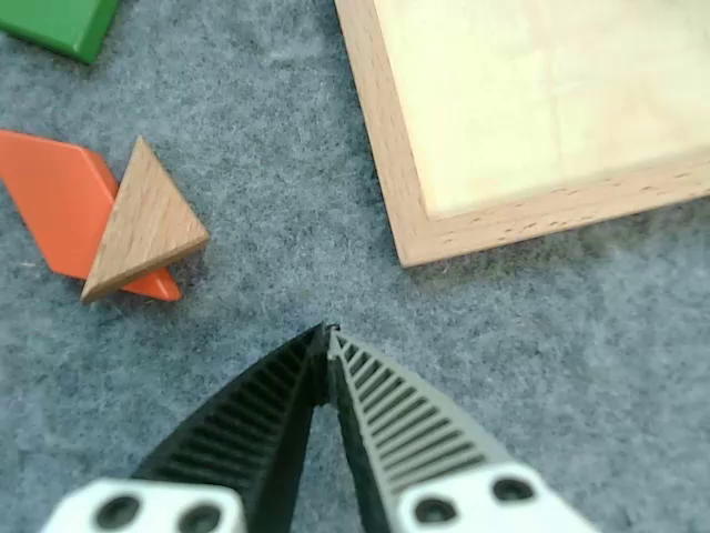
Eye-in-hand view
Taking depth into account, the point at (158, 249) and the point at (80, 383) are 5 centimeters apart.
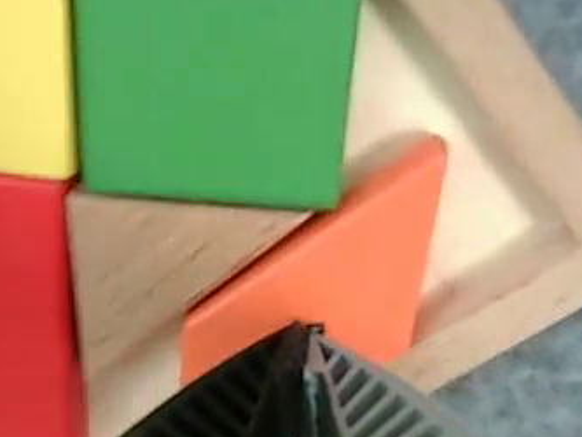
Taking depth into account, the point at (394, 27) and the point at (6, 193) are 6 centimeters apart.
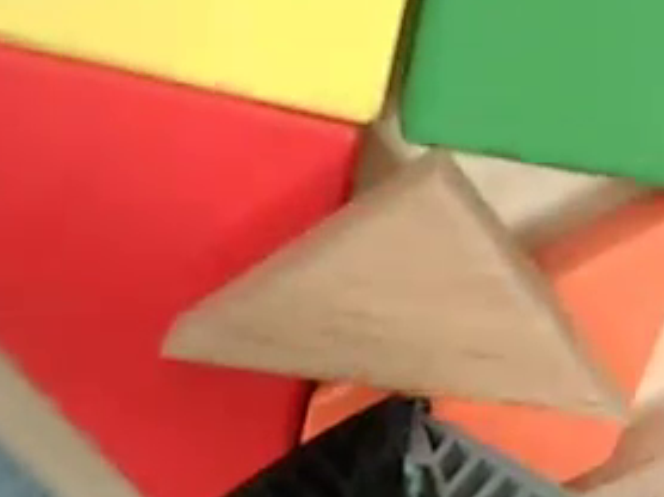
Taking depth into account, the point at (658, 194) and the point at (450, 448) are 3 centimeters apart.
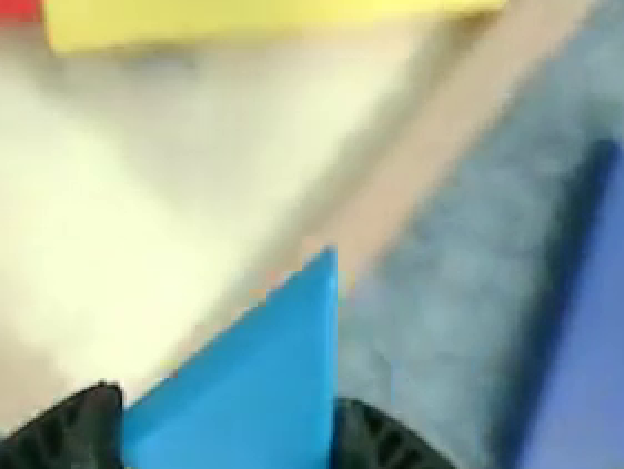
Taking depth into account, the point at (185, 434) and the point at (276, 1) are 7 centimeters apart.
